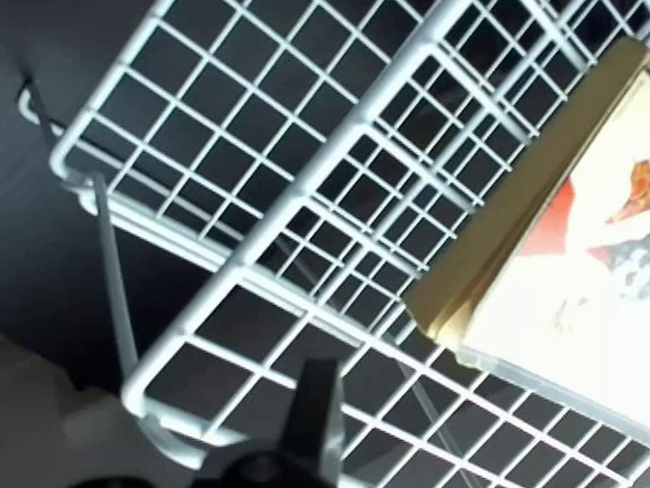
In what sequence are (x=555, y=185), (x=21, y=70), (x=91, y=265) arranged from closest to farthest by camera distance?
(x=555, y=185) → (x=21, y=70) → (x=91, y=265)

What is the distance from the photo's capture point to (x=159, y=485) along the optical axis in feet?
2.409

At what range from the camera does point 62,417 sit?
0.860m

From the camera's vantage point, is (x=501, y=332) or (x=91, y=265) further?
(x=91, y=265)

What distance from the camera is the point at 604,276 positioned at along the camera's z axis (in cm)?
26.3

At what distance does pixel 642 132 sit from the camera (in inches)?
9.51

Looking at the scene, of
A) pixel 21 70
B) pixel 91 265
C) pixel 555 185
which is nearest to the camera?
pixel 555 185

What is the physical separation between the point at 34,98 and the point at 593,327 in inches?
16.60

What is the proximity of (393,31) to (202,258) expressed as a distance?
281 mm

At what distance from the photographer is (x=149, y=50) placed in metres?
0.579

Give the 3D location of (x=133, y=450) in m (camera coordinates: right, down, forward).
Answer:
(-0.180, 0.197, 0.785)

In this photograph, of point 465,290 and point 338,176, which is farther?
point 338,176

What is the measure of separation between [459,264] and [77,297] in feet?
1.519

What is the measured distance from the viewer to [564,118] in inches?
9.42

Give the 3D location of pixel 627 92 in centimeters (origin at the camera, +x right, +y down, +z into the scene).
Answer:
(8.7, -4.4, 23.1)

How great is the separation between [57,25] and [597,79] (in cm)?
41.2

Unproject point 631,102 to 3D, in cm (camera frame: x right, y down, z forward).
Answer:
(8.9, -4.1, 23.3)

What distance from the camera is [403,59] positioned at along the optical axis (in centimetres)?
22.6

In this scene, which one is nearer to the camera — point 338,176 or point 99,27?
point 99,27

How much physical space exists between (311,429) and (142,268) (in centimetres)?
54.8

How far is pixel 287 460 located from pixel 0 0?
0.493m

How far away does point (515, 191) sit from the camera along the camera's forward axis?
243 millimetres

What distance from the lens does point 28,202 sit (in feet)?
1.975
